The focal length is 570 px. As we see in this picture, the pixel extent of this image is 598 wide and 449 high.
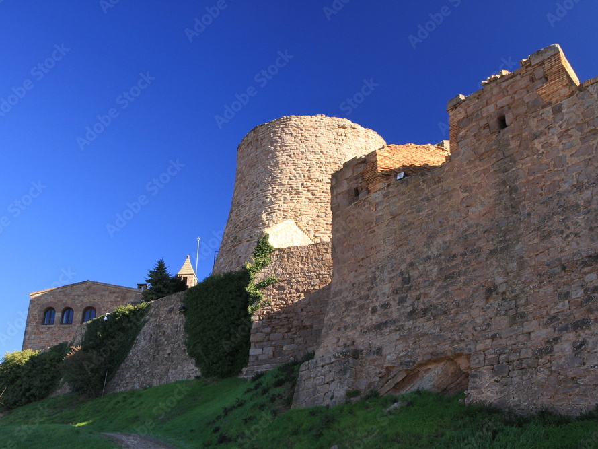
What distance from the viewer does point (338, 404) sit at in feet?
31.4

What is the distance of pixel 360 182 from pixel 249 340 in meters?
7.12

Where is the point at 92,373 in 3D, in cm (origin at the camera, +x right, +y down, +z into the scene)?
(-716, 518, 1984)

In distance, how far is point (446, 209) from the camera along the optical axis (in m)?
9.66

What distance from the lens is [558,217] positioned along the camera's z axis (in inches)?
316

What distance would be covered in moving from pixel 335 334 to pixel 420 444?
133 inches

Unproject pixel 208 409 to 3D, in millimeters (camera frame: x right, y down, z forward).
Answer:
(-2217, 4548, 14101)

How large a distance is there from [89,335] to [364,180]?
14587 mm

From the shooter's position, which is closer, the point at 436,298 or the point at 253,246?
the point at 436,298

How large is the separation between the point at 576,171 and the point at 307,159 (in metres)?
14.1

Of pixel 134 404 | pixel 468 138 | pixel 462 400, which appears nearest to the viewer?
pixel 462 400

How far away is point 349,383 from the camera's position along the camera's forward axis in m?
9.71

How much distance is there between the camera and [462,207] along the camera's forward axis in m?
9.41

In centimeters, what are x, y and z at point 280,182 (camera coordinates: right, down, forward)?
(-67, -153, 2107)

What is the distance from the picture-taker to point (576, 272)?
24.9ft

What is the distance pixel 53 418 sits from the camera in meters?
18.7

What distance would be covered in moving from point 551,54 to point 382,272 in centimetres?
445

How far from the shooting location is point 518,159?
884 cm

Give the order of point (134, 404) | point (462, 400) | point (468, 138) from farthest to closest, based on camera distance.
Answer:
point (134, 404) > point (468, 138) > point (462, 400)

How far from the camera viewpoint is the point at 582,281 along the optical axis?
24.6 feet

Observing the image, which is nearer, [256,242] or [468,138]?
[468,138]

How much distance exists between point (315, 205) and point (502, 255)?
12.3 m

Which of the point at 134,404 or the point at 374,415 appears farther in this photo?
the point at 134,404
